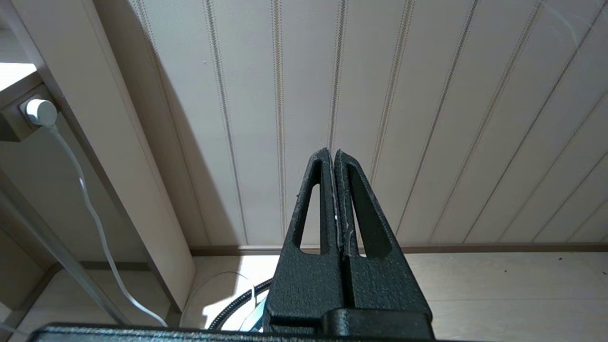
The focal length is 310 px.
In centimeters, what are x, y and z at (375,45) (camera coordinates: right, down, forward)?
(9.8, -18.1, 43.4)

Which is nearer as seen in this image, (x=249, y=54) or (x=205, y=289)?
(x=249, y=54)

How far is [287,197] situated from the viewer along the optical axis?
66.5 centimetres

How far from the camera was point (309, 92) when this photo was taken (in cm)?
49.2

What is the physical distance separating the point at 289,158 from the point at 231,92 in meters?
0.162

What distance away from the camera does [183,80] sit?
19.52 inches

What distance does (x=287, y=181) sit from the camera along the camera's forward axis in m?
0.630

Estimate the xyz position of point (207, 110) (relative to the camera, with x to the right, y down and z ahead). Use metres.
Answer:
(-0.173, -0.106, 0.532)

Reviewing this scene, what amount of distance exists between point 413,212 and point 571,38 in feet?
1.271

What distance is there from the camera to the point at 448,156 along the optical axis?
55.2 cm

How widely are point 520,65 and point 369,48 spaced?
219mm

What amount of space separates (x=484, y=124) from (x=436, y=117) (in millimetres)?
81

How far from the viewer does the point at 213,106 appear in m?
0.525

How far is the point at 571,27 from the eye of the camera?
400mm

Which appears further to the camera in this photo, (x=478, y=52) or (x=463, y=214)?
(x=463, y=214)

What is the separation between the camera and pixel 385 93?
48.1 centimetres

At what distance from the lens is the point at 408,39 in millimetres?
424

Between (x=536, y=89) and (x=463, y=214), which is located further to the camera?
(x=463, y=214)

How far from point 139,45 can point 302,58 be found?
9.86 inches

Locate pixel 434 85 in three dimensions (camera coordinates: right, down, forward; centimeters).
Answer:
(19.6, -13.2, 46.4)

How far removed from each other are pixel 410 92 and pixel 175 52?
0.369 metres
